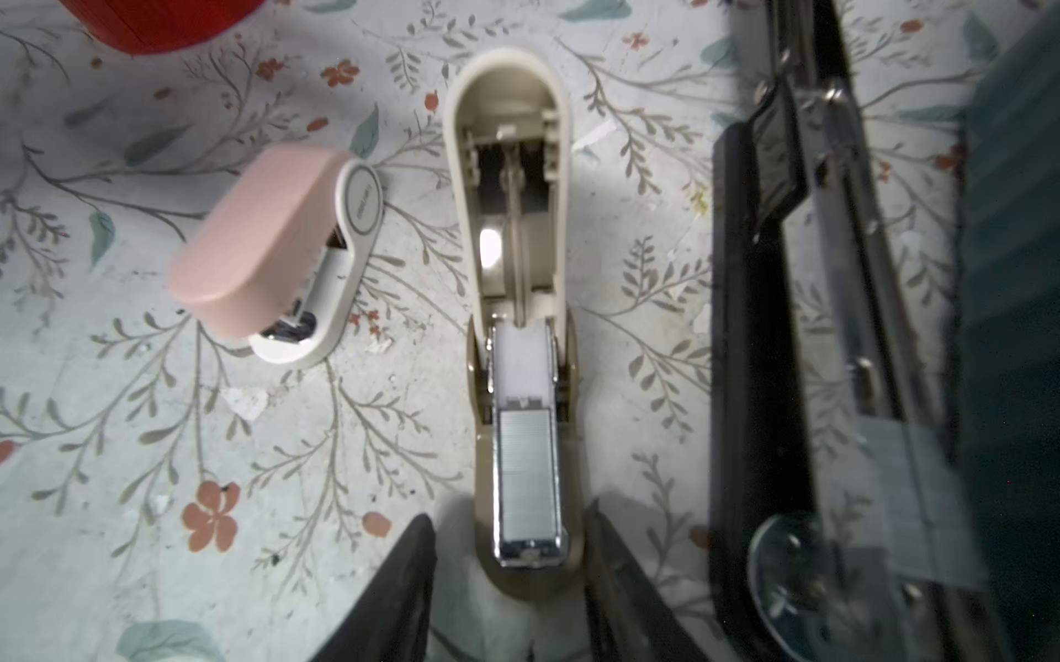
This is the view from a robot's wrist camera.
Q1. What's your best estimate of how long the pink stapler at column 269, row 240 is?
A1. around 6.4 centimetres

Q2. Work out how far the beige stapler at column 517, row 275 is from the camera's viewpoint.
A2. around 8.6 centimetres

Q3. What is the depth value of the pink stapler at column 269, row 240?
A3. around 9.3 centimetres

